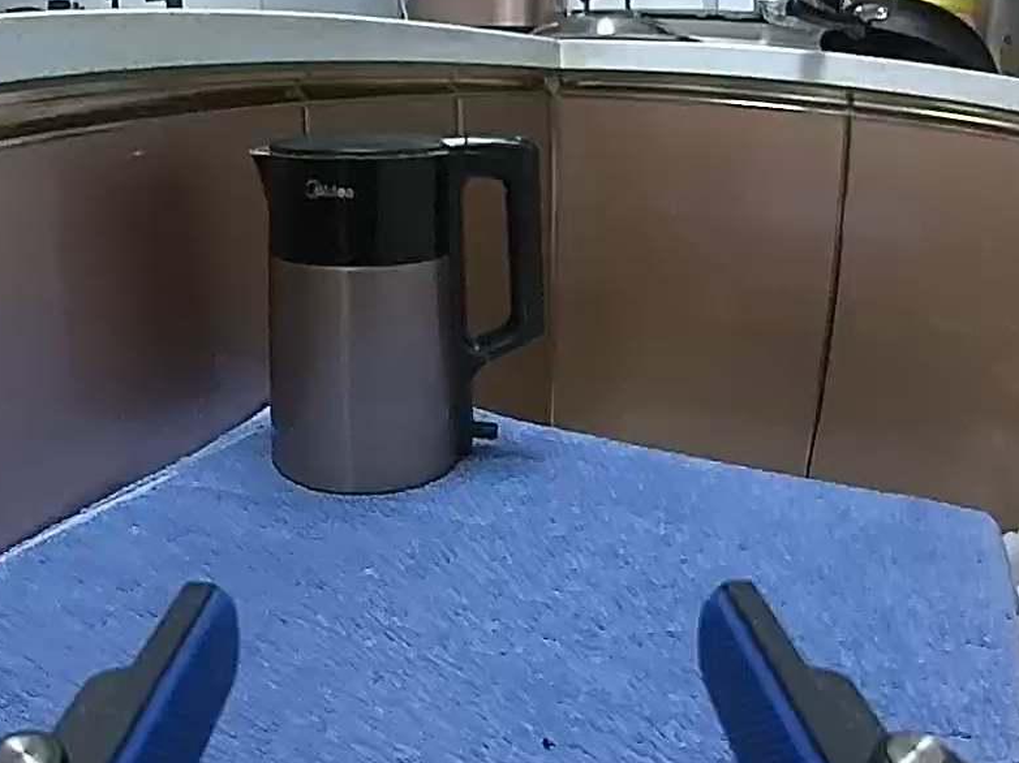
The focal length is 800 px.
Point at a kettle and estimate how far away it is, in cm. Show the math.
Location: (375, 357)
Edges: (268, 316), (543, 305)
Apparent size = sqrt((543 - 268)^2 + (316 - 305)^2) = 275 px
Physical size ≈ 19.4 cm
Depth = focal length * physical size / apparent size = 800 * 19.4 / 275 = 56.4 cm
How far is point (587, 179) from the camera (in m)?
1.203
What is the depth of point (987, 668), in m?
0.346
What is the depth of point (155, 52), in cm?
51.1
